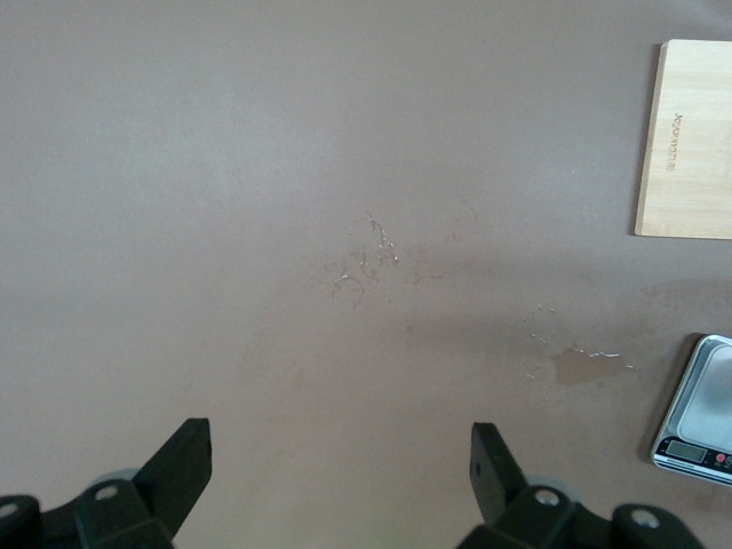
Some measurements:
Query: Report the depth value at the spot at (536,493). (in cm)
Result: 10.6 centimetres.
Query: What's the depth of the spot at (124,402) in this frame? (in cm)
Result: 62.1 centimetres.
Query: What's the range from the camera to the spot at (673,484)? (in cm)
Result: 65.3 centimetres.
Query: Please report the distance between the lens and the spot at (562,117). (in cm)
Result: 56.3 centimetres.
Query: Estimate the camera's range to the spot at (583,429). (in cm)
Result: 63.7 centimetres.
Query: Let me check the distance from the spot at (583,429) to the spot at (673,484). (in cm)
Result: 16.7 centimetres.
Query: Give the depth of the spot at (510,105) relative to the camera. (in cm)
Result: 56.0 centimetres.
